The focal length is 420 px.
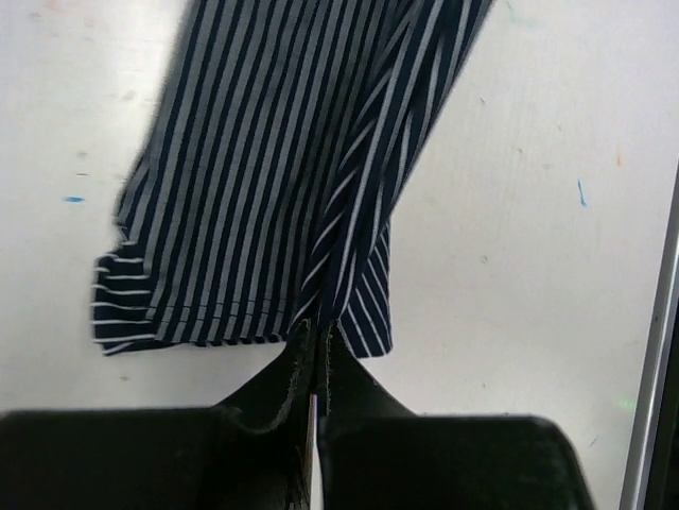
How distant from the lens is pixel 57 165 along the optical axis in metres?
0.164

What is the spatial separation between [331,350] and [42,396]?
140 mm

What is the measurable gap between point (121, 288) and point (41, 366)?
4.4 cm

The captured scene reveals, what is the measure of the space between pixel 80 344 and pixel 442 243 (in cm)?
18.0

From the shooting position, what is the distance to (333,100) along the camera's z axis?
19.4cm

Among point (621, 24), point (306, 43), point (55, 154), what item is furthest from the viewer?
point (621, 24)

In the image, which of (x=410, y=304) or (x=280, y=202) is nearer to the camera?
(x=280, y=202)

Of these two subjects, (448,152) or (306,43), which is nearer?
(306,43)

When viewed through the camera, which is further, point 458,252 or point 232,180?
point 458,252

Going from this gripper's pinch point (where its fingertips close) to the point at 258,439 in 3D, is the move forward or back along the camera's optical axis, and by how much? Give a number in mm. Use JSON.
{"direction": "back", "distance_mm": 107}

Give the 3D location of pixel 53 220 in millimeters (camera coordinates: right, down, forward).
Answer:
(-118, -15, 165)

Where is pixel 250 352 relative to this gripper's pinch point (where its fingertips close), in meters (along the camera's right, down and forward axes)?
(-0.037, 0.020, 0.049)

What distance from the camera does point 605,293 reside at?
27.3 cm

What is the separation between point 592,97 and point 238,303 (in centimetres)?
24.4

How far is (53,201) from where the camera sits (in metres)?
0.164

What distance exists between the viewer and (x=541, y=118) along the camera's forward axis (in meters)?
0.242

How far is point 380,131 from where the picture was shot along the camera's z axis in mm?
147

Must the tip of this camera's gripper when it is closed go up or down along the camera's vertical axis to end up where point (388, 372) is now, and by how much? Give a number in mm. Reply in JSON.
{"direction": "down", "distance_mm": 37}

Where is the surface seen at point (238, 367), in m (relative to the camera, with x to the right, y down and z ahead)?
(-0.051, 0.051, 0.196)

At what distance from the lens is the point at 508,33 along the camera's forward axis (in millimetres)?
229

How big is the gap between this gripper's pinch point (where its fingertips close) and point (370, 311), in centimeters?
6.1

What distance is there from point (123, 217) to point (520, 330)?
224 mm

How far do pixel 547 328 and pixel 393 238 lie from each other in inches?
4.87

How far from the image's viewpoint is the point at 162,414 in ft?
0.111

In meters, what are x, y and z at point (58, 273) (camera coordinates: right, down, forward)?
(-0.118, 0.006, 0.167)

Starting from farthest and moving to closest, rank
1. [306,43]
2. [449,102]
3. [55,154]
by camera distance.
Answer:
[449,102] → [306,43] → [55,154]

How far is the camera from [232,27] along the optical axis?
6.96 inches
